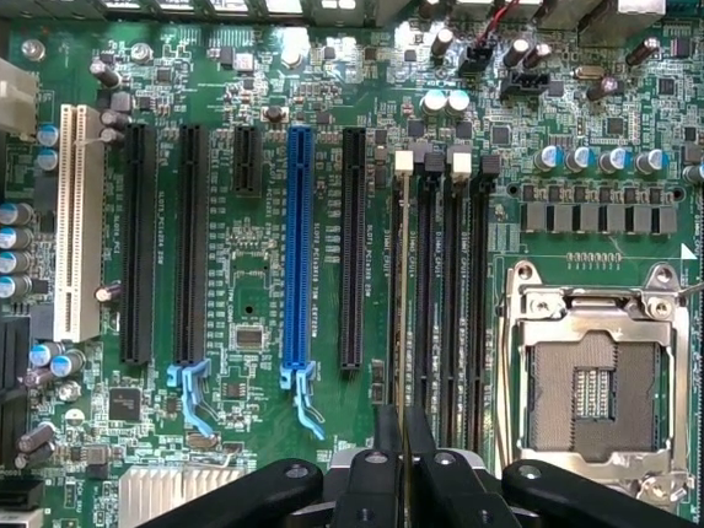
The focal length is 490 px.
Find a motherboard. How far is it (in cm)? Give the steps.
Position in the image: (289, 230)
Edges: (1, 275), (701, 266)
Size in the image = √((701 - 1)² + (275 - 266)²) = 700 px
Physical size ≈ 27.7 cm
Distance from the camera = focal length · physical size / size in the image = 490 · 27.7 / 700 = 19.4 cm
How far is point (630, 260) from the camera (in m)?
0.193
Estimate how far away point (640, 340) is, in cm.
18.9
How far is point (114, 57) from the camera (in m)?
0.191
